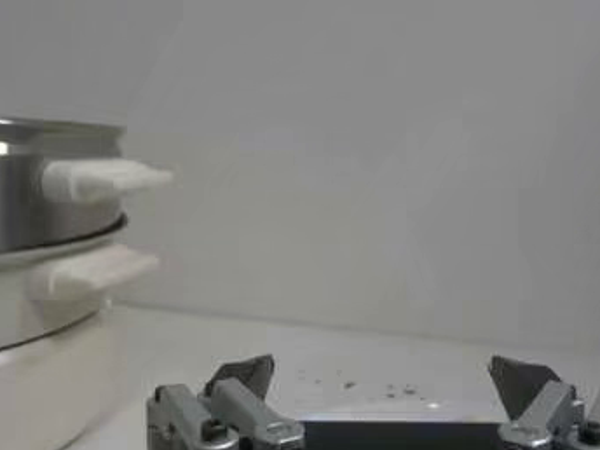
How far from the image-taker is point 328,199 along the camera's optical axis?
2.138 ft

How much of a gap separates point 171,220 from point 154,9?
243mm

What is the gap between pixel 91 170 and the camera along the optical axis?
13.42 inches

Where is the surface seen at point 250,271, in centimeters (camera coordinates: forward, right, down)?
(68.7, -5.7, 5.5)

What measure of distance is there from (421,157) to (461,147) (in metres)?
0.045

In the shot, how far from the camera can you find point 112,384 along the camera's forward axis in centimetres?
44.6

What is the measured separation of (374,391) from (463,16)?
391 millimetres

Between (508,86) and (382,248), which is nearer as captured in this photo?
(508,86)

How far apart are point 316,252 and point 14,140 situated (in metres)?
0.387

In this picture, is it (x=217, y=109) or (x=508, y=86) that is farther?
(x=217, y=109)

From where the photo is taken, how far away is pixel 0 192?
1.059ft

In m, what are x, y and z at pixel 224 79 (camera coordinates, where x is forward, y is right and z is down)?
(0.664, -0.085, -0.166)

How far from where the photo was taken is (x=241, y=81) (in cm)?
66.0

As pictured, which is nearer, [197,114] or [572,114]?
[572,114]

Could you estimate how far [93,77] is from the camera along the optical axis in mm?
702

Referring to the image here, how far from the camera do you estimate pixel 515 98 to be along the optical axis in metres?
0.585

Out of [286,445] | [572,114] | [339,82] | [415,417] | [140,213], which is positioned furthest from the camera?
[140,213]

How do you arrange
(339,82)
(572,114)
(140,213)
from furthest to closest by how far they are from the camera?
(140,213) → (339,82) → (572,114)

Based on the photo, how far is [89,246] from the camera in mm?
380

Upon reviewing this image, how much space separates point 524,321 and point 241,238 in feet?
1.109

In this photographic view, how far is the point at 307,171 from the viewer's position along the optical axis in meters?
0.654

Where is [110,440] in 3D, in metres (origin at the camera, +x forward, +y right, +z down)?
(0.421, -0.135, 0.155)

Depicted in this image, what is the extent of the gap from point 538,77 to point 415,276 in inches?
9.86
